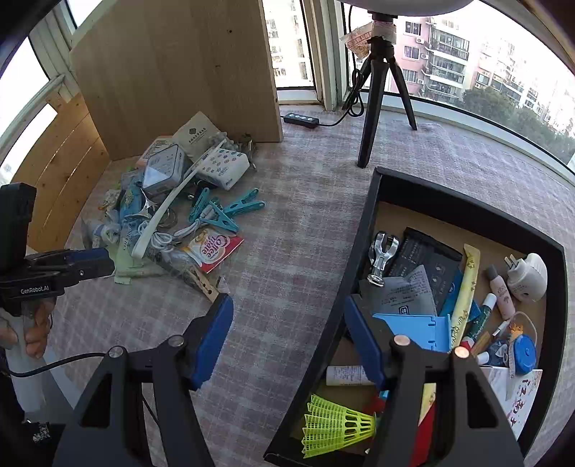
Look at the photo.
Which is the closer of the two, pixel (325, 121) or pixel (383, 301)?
It looks like pixel (383, 301) is nearer.

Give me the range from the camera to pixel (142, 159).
Close to 34.3 centimeters.

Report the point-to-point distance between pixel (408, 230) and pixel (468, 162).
roughly 21.5 centimeters

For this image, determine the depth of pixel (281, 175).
Looks like 31.3 centimeters.

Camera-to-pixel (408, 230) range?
About 23.3 centimeters from the camera.

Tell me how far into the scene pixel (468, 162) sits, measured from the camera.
27.2 centimeters.

